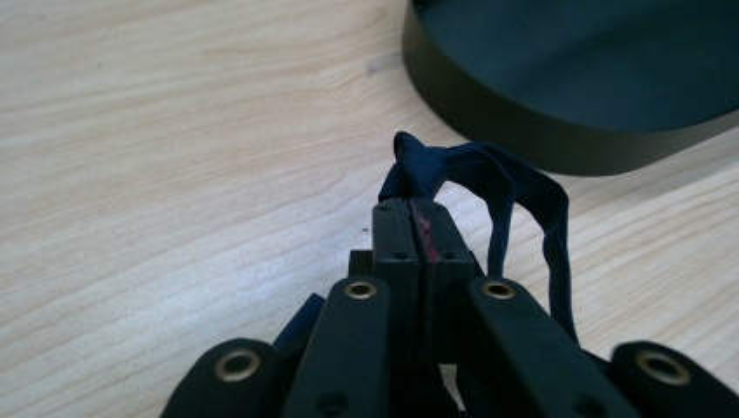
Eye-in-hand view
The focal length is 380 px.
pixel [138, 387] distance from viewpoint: 115 mm
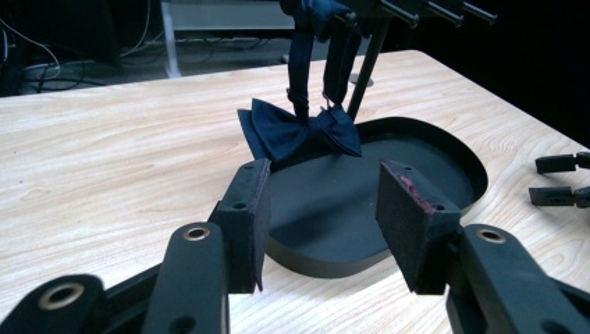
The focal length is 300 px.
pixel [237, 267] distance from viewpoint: 76 mm
